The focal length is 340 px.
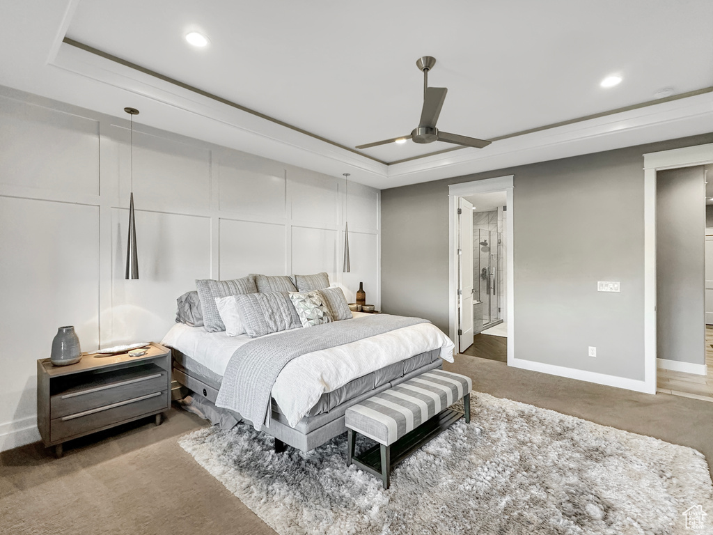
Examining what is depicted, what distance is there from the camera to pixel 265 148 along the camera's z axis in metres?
3.64

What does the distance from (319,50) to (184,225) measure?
2.07 meters

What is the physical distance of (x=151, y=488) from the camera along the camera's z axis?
2041 mm

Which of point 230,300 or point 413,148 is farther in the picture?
point 413,148

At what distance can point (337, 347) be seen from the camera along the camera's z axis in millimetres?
2504

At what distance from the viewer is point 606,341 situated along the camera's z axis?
3.79 m

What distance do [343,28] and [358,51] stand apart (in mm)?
236

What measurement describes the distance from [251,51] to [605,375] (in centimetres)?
460

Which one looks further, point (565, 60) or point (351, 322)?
point (351, 322)

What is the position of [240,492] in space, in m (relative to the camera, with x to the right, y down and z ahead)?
(-0.67, 1.31, 1.99)

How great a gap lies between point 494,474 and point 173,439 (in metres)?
2.31

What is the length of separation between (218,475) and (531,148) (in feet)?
13.4

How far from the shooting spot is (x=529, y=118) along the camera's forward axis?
335cm

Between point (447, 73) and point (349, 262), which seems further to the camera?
point (349, 262)

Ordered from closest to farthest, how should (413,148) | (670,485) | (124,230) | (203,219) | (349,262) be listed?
(670,485) < (124,230) < (203,219) < (413,148) < (349,262)

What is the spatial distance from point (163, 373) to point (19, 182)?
1748 millimetres

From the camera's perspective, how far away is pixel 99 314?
2854 millimetres

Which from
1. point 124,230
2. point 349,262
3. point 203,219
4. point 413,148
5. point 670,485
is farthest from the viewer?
point 349,262

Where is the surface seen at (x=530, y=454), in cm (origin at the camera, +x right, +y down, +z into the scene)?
(120, 129, 237)

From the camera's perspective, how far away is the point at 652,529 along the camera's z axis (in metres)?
1.72

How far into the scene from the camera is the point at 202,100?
2.83 m

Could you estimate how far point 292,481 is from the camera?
208 cm

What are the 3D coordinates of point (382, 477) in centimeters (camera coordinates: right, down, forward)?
(16, 125, 204)
